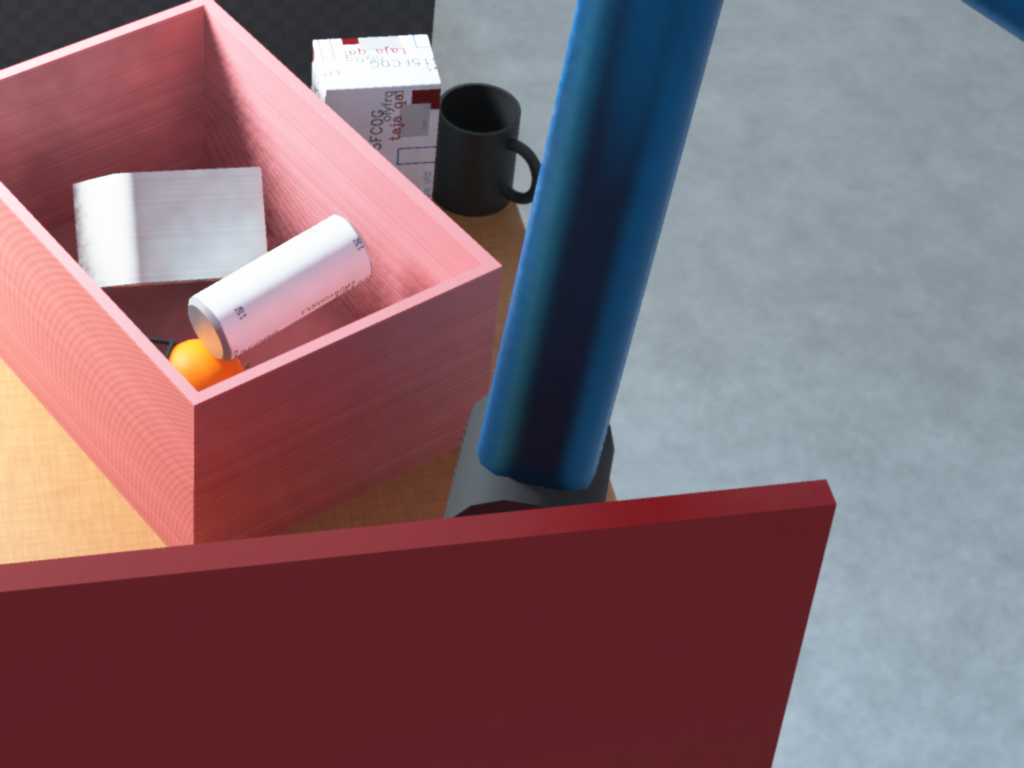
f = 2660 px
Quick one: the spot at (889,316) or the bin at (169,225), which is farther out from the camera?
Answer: the spot at (889,316)
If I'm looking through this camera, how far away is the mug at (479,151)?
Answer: approx. 2.14 m
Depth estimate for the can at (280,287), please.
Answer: approx. 1.92 m
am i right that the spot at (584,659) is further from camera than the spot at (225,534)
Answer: no
